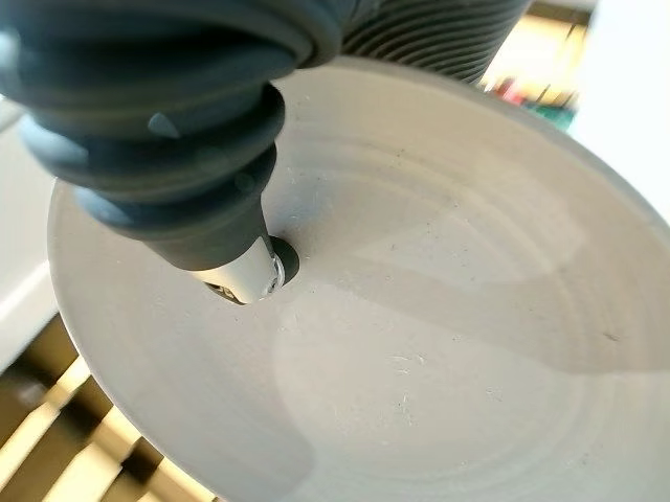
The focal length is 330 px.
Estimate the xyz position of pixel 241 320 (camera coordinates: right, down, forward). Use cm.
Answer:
(-3.8, 2.6, 16.1)

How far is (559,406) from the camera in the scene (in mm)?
117

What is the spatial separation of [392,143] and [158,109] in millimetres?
62

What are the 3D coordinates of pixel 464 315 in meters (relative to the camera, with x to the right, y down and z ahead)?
(0.052, 0.017, 0.120)

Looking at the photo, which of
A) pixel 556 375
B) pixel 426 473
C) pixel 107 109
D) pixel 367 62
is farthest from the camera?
pixel 426 473

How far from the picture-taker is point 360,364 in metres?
0.149

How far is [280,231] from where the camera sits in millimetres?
129

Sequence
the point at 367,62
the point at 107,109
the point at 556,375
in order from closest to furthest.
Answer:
the point at 107,109, the point at 367,62, the point at 556,375

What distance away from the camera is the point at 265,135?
0.067m

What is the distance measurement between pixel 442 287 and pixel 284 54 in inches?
3.52

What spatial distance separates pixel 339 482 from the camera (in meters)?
0.168

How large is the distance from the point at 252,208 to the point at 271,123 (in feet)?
0.077

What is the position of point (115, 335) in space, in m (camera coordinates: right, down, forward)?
(-0.096, 0.032, 0.156)

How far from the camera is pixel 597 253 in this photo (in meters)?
0.086

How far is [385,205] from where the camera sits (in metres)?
0.108

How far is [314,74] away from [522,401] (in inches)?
5.16

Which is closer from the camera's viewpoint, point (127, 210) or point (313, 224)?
point (127, 210)

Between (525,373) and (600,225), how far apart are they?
0.063 metres

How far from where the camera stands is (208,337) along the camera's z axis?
169mm

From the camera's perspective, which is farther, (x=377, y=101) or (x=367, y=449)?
(x=367, y=449)

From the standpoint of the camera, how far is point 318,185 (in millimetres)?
113

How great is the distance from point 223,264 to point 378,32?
0.237ft

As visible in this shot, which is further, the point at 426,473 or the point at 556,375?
the point at 426,473
